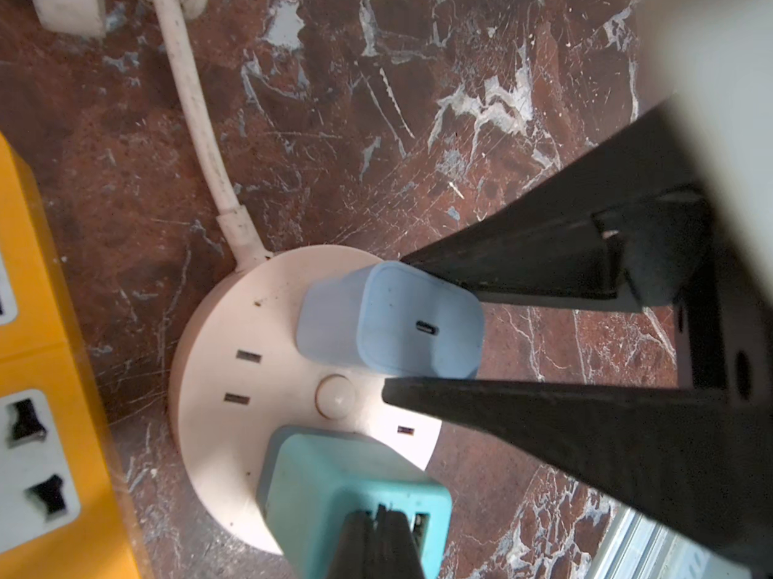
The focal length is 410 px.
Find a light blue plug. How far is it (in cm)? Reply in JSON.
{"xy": [388, 320], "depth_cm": 10.7}
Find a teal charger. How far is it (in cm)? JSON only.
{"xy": [331, 474], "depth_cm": 9.9}
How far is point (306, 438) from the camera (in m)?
0.118
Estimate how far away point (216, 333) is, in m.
0.125
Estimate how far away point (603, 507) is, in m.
0.278
